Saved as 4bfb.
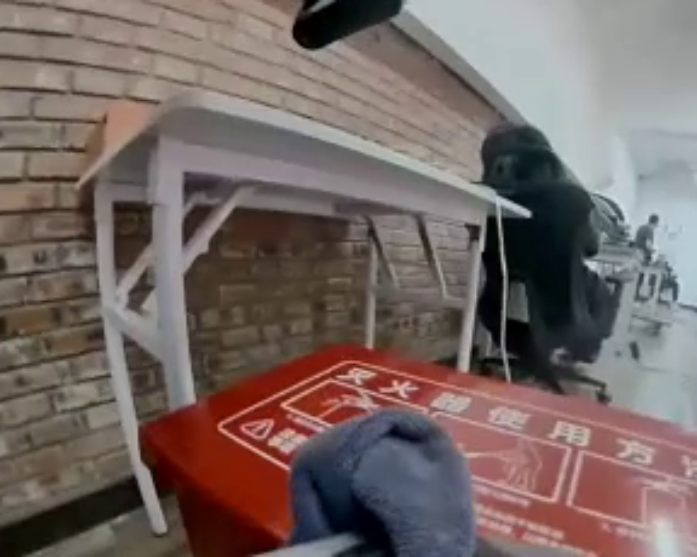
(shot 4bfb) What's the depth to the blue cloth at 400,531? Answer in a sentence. It's about 75 millimetres away.
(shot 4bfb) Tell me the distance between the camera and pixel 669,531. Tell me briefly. 92 millimetres, roughly.
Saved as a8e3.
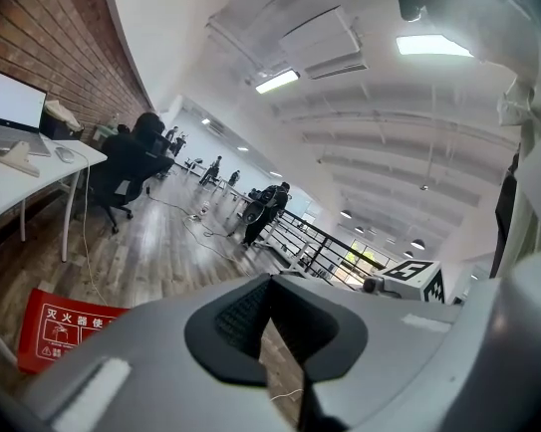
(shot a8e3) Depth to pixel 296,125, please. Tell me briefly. 4170 millimetres.
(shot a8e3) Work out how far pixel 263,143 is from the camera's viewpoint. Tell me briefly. 4172 millimetres from the camera.
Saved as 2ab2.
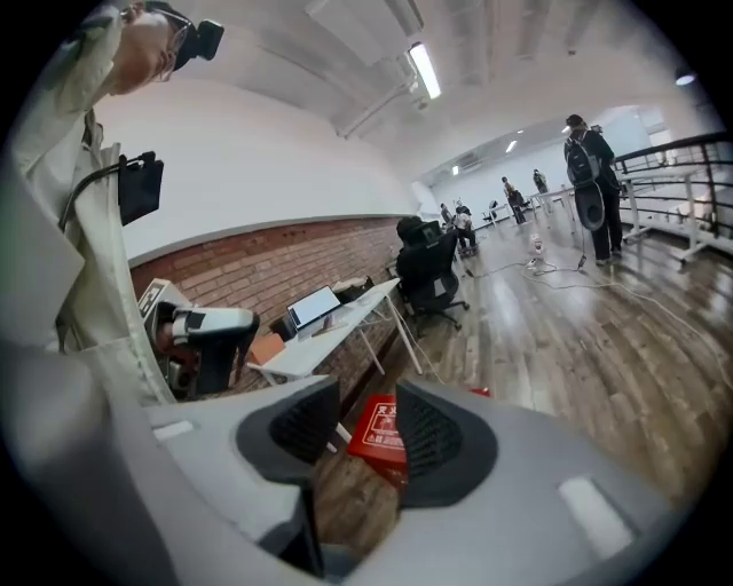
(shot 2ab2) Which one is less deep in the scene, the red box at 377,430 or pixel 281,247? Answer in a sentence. That would be the red box at 377,430.
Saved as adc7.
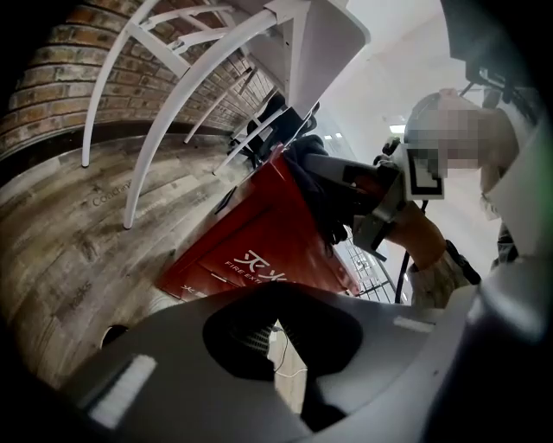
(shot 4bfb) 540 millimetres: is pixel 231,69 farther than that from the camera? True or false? true
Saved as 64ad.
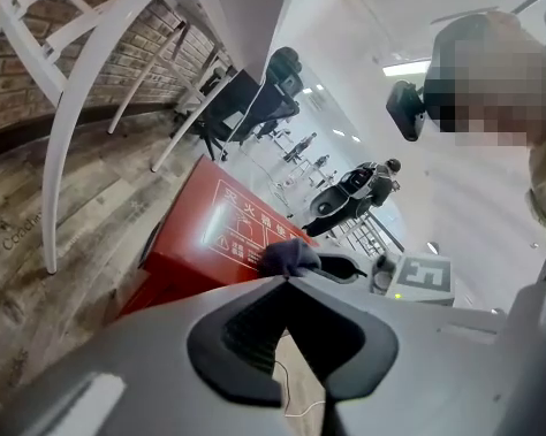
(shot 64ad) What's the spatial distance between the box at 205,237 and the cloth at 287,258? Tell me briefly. ~95 millimetres
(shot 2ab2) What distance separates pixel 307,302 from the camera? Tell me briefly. Estimated at 1022 millimetres.
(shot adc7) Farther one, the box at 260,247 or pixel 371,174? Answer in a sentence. My answer is the box at 260,247.
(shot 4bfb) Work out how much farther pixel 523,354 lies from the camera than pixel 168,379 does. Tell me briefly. About 914 millimetres.
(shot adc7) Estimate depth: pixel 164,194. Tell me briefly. Roughly 516 millimetres.
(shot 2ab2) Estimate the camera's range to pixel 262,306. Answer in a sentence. Its depth is about 968 millimetres.
